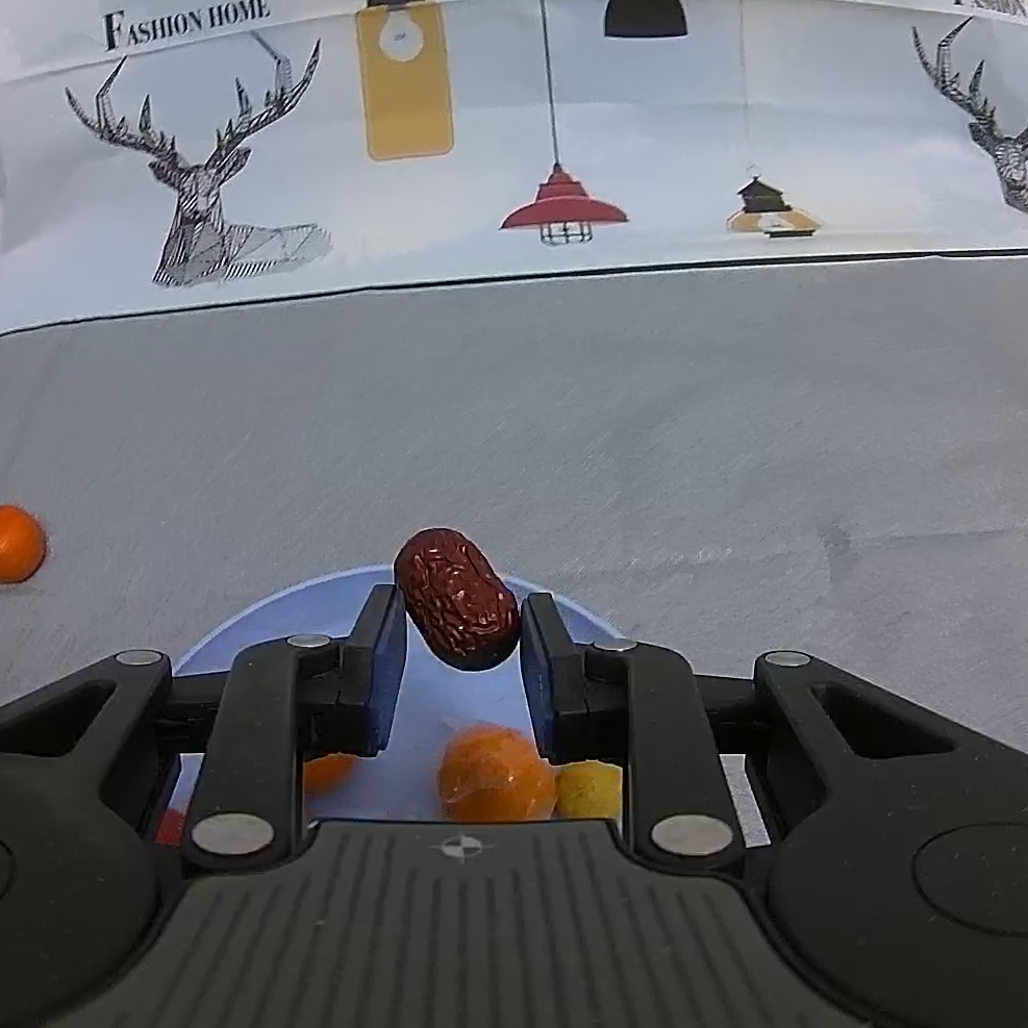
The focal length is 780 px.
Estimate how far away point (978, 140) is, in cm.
46.6
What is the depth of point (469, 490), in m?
0.337
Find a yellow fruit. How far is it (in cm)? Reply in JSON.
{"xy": [590, 786], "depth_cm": 21.8}
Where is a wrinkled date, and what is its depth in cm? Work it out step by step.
Position in the image: (462, 608)
Edge pixels: (418, 627), (493, 572)
Apparent size = √((493 - 418)² + (627 - 572)²) = 93 px
Physical size ≈ 1.7 cm
Distance = focal length × physical size / apparent size = 780 × 1.7 / 93 = 14.3 cm
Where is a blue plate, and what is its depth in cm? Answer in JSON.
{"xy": [440, 698], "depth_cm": 26.3}
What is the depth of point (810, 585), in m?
0.280
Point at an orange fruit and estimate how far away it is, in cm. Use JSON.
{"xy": [492, 777], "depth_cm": 21.0}
